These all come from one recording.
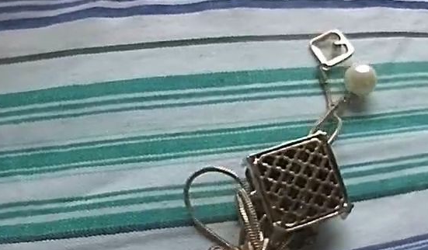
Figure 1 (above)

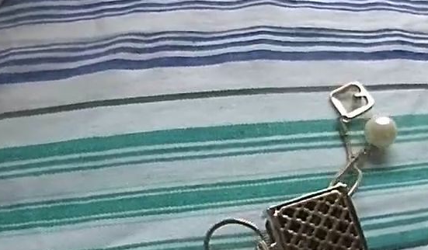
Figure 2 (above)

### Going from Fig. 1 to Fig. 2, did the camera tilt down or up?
up

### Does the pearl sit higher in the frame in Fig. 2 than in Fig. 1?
no

